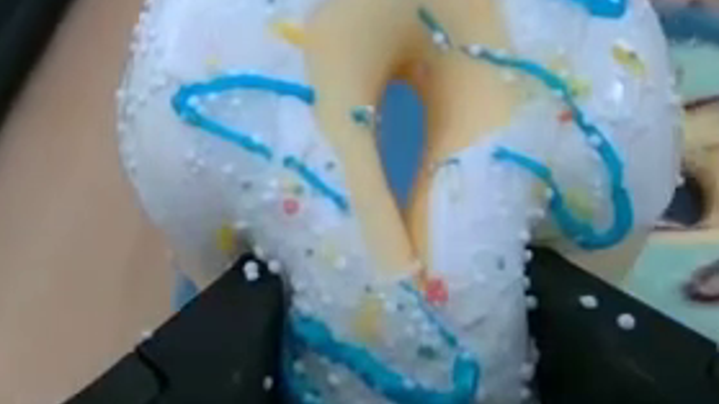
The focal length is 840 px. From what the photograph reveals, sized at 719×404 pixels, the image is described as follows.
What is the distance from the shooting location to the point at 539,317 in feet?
0.303

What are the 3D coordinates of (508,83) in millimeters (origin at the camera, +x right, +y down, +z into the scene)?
(18, -14, 99)

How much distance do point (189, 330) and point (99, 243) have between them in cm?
17.3

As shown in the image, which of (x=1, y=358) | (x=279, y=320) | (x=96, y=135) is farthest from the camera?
(x=96, y=135)

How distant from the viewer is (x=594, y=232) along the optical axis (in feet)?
0.340

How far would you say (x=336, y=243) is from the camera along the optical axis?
9.1 centimetres

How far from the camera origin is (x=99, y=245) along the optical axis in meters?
0.242

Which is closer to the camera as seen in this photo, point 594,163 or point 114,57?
point 594,163

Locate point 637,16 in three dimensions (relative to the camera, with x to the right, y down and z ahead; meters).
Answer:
(0.035, -0.023, 0.105)

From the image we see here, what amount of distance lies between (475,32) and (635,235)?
33mm

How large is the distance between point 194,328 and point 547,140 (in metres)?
0.046

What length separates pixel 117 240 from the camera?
0.242 m

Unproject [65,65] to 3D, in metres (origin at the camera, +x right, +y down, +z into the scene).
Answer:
(-0.098, -0.046, 0.270)

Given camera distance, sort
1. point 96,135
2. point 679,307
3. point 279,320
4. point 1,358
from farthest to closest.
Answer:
point 96,135 > point 1,358 > point 679,307 > point 279,320

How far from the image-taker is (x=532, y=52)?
0.100 meters

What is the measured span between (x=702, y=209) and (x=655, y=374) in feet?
0.456

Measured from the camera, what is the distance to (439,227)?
0.095 metres

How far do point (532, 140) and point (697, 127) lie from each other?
120mm

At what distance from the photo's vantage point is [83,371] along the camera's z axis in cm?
22.6

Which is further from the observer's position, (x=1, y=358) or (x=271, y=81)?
(x=1, y=358)

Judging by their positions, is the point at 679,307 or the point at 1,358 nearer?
the point at 679,307

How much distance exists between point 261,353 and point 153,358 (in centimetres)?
1.1

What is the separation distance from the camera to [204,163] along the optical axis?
97 mm
